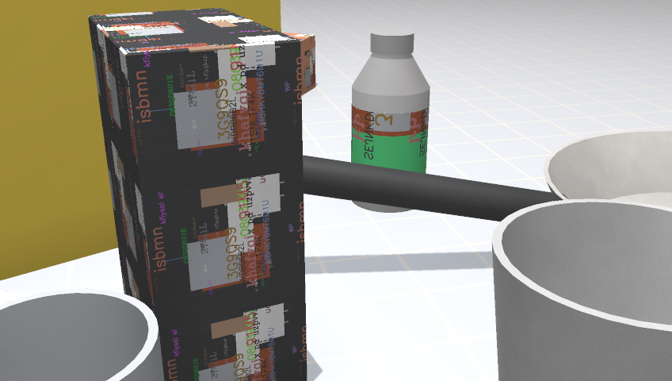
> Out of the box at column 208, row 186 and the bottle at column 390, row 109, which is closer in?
The box is closest.
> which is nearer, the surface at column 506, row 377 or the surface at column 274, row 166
That would be the surface at column 506, row 377.
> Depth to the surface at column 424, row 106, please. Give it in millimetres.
Depth: 484 millimeters.
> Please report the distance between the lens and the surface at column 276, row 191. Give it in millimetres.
About 276 millimeters from the camera.
